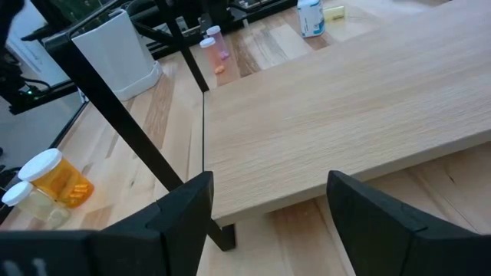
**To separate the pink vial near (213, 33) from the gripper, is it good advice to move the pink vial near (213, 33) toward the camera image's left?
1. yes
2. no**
1

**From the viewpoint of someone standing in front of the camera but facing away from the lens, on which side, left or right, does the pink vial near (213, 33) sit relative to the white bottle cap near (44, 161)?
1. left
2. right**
2

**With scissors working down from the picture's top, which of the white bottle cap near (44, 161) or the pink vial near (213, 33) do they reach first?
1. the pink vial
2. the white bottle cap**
1

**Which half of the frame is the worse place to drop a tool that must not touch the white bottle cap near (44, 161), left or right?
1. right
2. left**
2

